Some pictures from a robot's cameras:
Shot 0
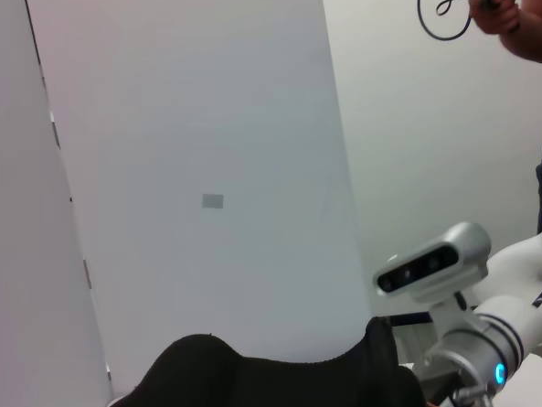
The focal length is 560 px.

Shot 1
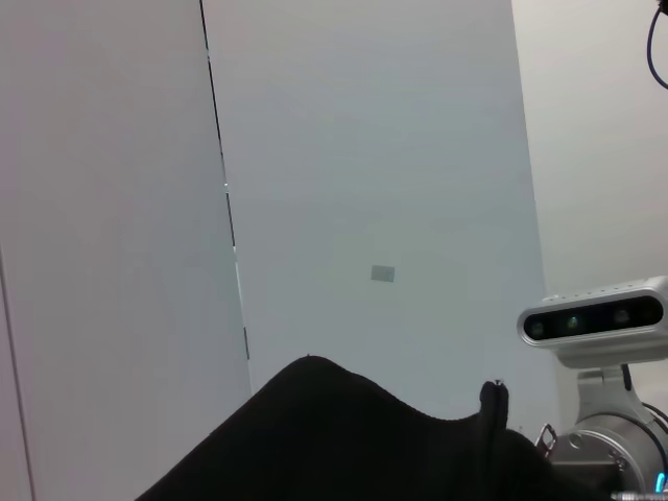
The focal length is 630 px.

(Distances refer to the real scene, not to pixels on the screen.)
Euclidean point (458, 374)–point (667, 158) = 89 centimetres
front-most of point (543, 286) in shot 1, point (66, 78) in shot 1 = Point (66, 78) in shot 1
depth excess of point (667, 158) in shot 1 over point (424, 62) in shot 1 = 58 centimetres
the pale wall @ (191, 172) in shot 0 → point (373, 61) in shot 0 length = 120 centimetres
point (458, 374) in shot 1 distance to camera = 84 centimetres
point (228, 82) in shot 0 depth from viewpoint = 80 centimetres
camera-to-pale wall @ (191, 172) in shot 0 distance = 82 centimetres
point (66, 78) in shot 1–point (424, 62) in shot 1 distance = 45 centimetres
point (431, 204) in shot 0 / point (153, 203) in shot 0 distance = 129 centimetres
